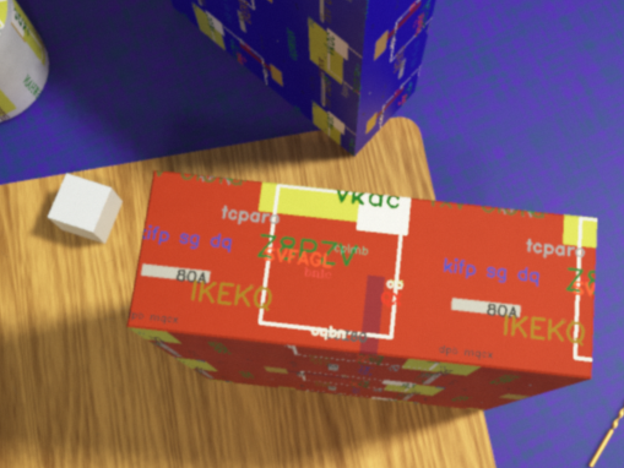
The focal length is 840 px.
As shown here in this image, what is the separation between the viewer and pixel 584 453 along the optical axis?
1.672 ft

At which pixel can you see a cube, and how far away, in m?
(85, 208), 0.524 m

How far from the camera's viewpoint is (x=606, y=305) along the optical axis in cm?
53.3

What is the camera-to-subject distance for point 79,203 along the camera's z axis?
52.5 centimetres

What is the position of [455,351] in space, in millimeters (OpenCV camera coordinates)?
(52, 43, 305)

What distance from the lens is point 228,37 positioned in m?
0.55

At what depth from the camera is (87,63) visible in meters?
0.58

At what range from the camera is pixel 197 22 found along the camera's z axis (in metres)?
0.58

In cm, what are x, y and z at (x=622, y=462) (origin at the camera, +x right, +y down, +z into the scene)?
(18.9, 14.0, 50.8)

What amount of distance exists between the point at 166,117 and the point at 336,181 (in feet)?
0.41

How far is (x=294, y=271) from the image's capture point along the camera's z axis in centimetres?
31.4

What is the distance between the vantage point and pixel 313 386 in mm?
481
